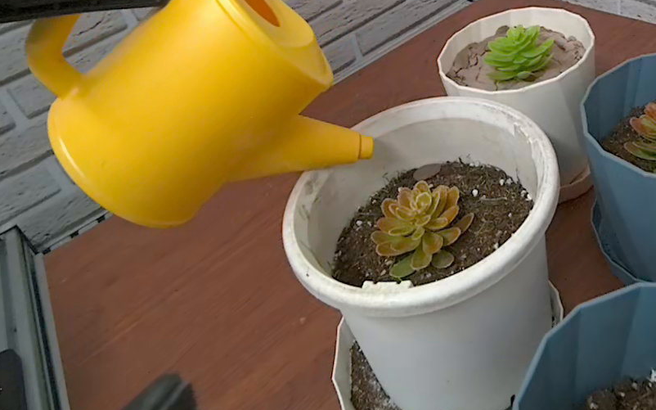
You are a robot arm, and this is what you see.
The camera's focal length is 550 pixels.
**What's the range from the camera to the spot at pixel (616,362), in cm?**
Measured from the camera, the spot at pixel (616,362) is 26.8 cm away.

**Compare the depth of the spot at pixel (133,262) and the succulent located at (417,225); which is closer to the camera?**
Depth-wise, of the spot at pixel (133,262) and the succulent located at (417,225), the nearer is the succulent located at (417,225).

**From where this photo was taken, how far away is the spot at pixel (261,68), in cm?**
The spot at pixel (261,68) lies at roughly 28.5 cm from the camera.

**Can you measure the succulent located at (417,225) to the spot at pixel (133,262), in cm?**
The succulent located at (417,225) and the spot at pixel (133,262) sit about 38.1 cm from each other.

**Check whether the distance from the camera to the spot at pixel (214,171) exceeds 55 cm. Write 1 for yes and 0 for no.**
0

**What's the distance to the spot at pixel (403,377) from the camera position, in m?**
From the lens, the spot at pixel (403,377) is about 0.352 m away.

